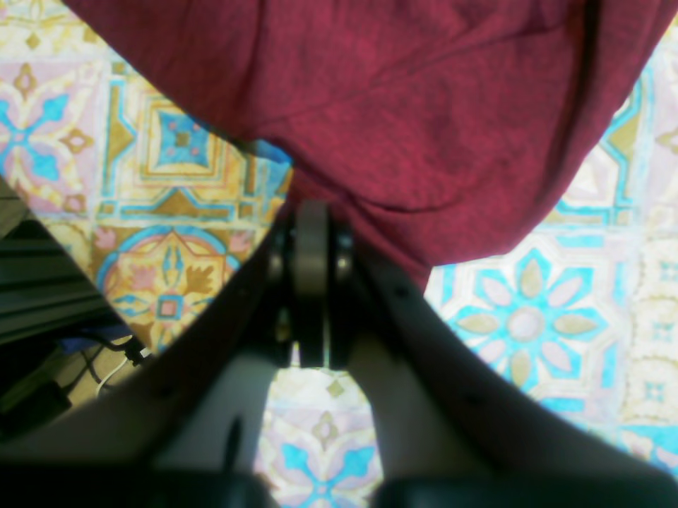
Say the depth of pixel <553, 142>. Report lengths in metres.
Maybe 0.183 m.
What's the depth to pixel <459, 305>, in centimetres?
Maybe 19.3 cm.
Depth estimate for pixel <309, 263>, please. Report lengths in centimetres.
Somewhere near 9.2 cm.
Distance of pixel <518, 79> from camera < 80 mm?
no
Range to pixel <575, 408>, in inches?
Somewhere near 7.5 in.
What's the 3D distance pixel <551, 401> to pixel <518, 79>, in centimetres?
15.3 cm or so.
